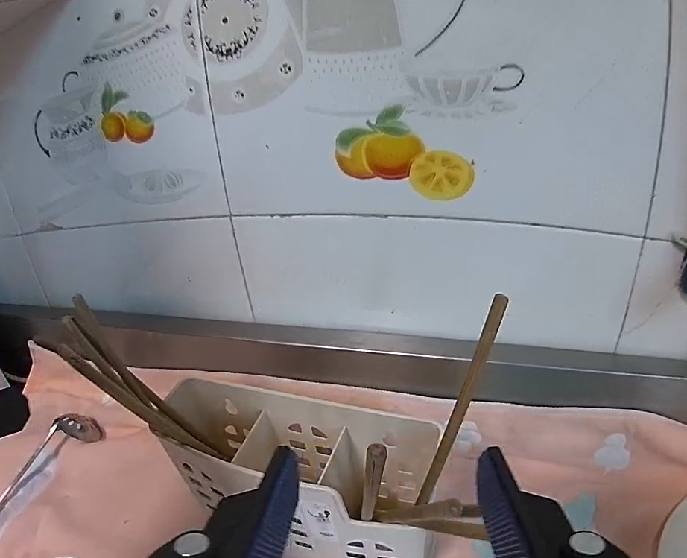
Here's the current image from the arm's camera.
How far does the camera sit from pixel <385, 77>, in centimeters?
Roughly 29 centimeters.
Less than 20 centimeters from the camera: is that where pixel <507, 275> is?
No.
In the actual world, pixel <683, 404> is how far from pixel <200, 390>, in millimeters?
Roughly 406 millimeters.
